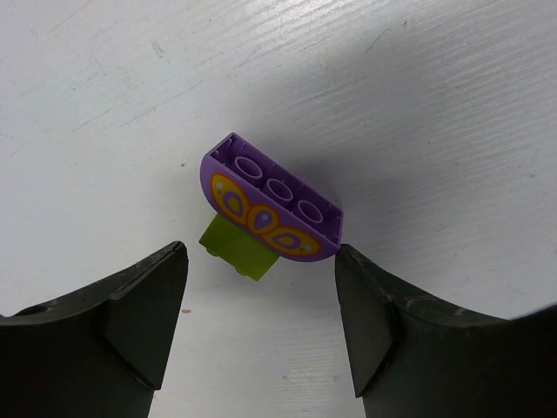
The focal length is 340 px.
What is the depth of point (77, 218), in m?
0.203
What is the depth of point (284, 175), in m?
0.146
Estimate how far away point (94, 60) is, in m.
0.153
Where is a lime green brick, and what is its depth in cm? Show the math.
Location: (224, 241)
Endpoints: (207, 229), (267, 269)
Size in pixels = √((267 - 207)² + (269 - 229)²) = 72 px
Actual size ≈ 3.2 cm
Distance = focal length × actual size / size in pixels = 340 × 3.2 / 72 = 15.1 cm
